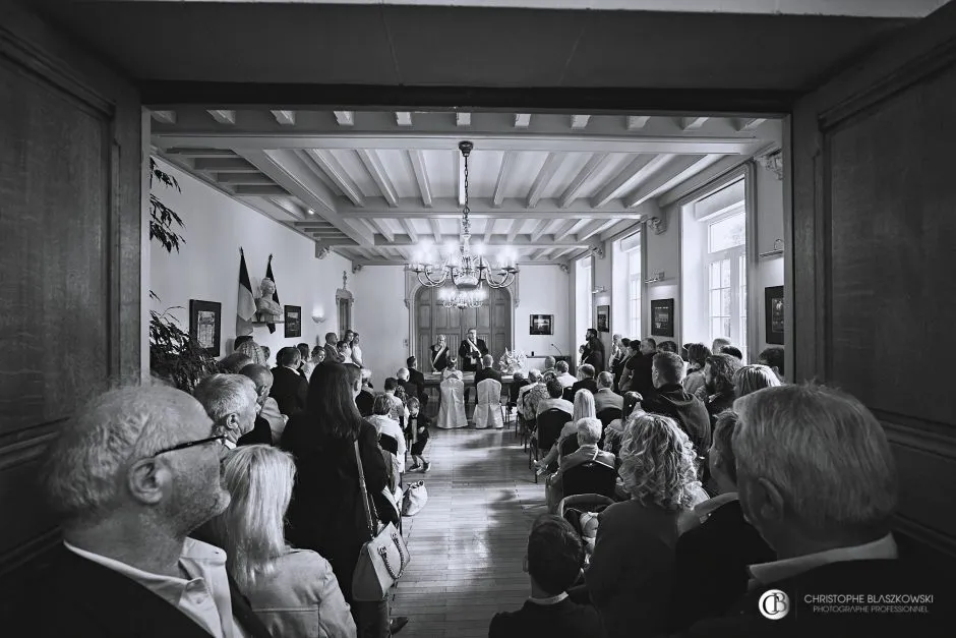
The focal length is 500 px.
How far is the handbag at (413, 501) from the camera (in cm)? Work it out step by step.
Endpoints: (417, 481), (413, 516)
Actual size ≈ 29.0 cm
Size in pixels = sqrt((417 - 413)^2 + (516 - 481)^2) = 35 px
Depth = focal length * actual size / size in pixels = 500 * 29.0 / 35 = 414.3 cm
